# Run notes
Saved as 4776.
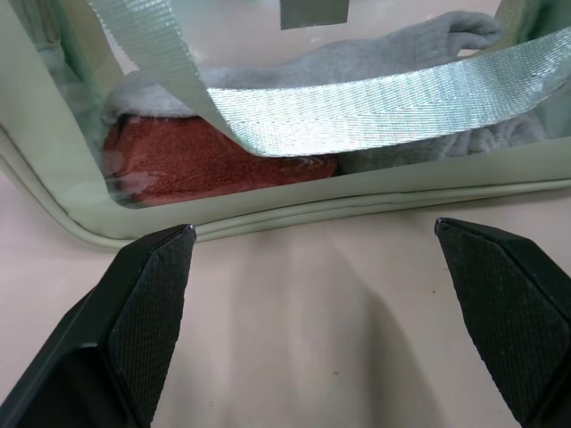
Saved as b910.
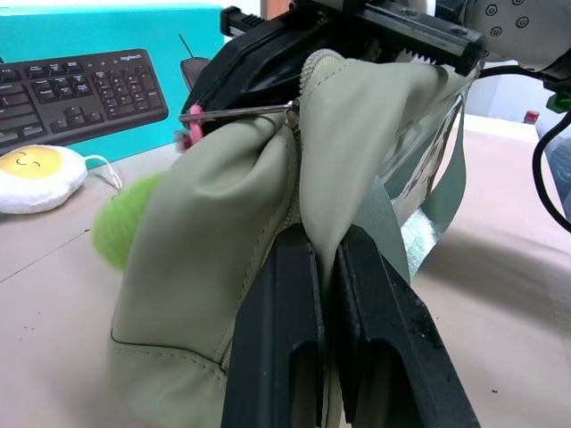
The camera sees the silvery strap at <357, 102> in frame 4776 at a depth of 12.1 cm.
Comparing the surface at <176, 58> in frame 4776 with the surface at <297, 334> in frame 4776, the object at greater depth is the surface at <297, 334> in frame 4776.
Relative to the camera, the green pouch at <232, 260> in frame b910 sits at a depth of 10.0 cm.
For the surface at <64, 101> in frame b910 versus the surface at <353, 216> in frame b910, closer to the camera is the surface at <353, 216> in frame b910.
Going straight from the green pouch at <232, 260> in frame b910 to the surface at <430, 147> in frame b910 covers 13.2 cm.
